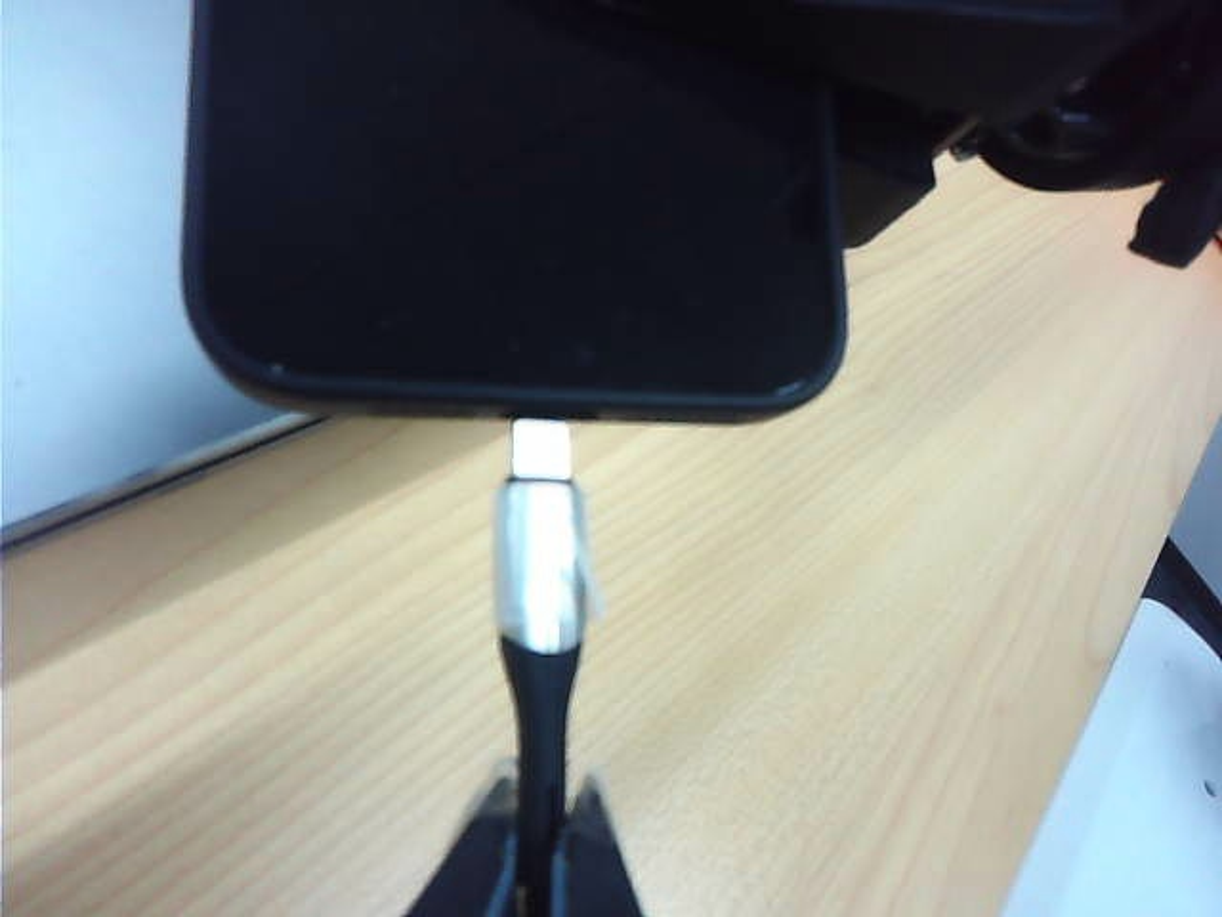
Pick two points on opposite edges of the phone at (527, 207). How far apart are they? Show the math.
True size: about 7.6 cm
Opposite edges: (186, 200), (837, 215)
Apparent size = sqrt((837 - 186)^2 + (215 - 200)^2) = 651 px
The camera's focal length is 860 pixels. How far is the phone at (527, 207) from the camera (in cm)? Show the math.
Depth = focal length * true size / apparent size = 860 * 7.6 / 651 = 10.0 cm
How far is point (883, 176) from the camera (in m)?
0.14
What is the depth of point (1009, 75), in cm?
11.2
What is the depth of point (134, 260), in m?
0.17
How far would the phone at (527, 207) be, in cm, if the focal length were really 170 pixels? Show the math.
Depth = focal length * true size / apparent size = 170 * 7.6 / 651 = 2.0 cm
